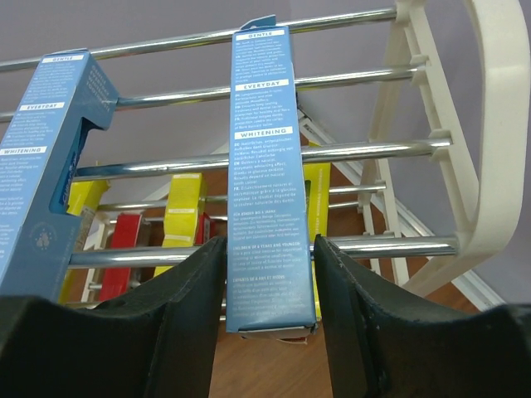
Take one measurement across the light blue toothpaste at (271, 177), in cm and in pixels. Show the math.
Physical size ≈ 3.3 cm
Endpoints: (228, 177), (303, 177)
Size in pixels = 303 - 228 = 75 px
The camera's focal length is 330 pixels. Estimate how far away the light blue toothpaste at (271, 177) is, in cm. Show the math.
Distance = focal length × physical size / size in pixels = 330 × 3.3 / 75 = 14.5 cm
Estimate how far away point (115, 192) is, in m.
0.579
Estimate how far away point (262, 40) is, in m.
0.183
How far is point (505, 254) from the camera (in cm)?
42.6
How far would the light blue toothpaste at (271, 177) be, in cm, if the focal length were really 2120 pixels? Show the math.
Distance = focal length × physical size / size in pixels = 2120 × 3.3 / 75 = 93.3 cm
